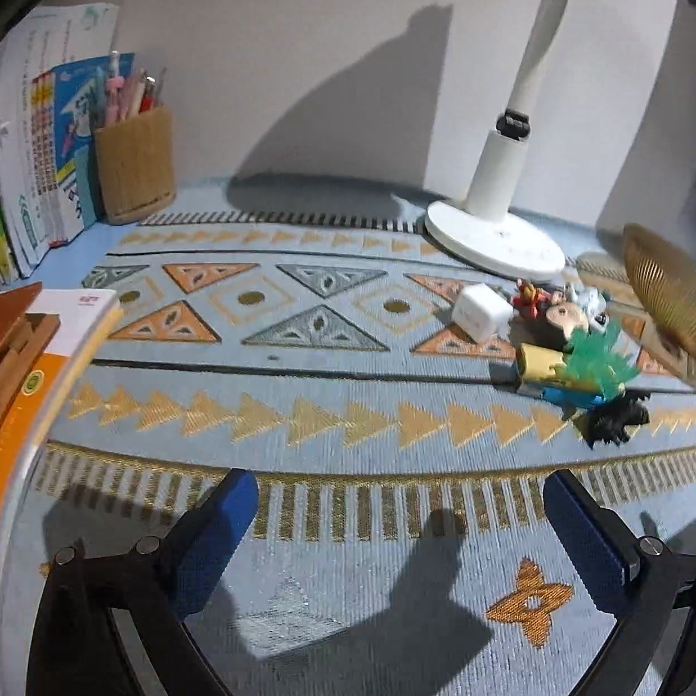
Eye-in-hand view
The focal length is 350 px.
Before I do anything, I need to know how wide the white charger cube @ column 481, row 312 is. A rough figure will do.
roughly 0.03 m
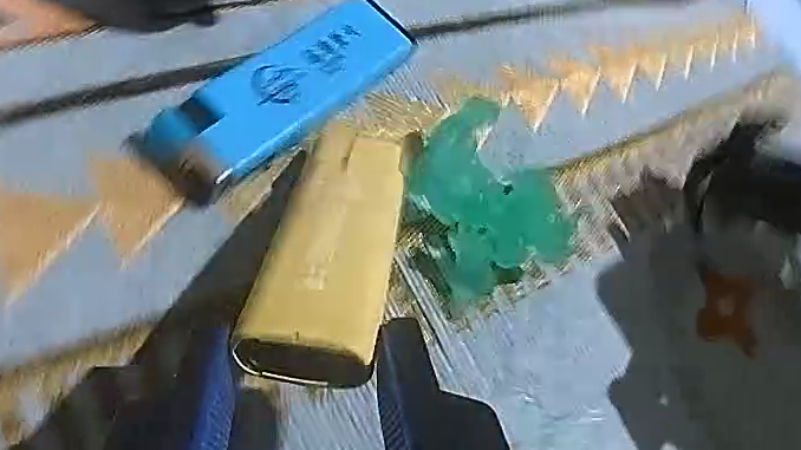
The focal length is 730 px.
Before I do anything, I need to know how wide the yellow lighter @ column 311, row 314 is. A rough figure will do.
roughly 0.02 m
